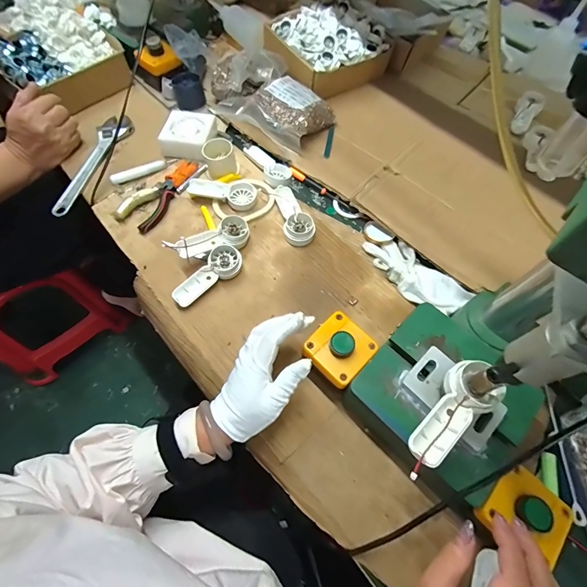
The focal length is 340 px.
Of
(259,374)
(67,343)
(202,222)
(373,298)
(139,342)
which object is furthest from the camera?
(139,342)

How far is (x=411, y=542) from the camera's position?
366 millimetres

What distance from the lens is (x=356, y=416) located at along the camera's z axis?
16.56 inches

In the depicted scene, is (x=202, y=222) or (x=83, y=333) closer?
(x=202, y=222)

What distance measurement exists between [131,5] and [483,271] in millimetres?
899

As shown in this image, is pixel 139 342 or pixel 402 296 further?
pixel 139 342

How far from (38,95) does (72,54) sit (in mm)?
189

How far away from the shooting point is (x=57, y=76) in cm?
65.1

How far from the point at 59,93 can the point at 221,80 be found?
30.3 cm

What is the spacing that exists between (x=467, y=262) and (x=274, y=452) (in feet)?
1.254

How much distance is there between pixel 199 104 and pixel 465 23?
0.740m

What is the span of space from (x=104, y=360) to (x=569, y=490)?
1.189 meters

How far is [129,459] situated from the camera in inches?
14.35

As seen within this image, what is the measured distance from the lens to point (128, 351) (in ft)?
3.813

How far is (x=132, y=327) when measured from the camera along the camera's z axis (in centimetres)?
121.7

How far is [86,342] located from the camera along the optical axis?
1.079 m

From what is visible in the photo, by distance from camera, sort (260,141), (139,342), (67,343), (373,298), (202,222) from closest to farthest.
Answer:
(373,298) < (202,222) < (260,141) < (67,343) < (139,342)

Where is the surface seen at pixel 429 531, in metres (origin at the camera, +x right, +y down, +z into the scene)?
(0.142, 0.250, 0.369)

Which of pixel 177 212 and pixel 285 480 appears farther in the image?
pixel 177 212

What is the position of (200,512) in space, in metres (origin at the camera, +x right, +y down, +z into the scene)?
(-0.113, 0.266, 0.422)

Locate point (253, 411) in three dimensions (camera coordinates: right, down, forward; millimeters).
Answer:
(-42, 124, 363)

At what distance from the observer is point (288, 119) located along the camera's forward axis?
23.18 inches

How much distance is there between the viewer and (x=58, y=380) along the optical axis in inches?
42.61
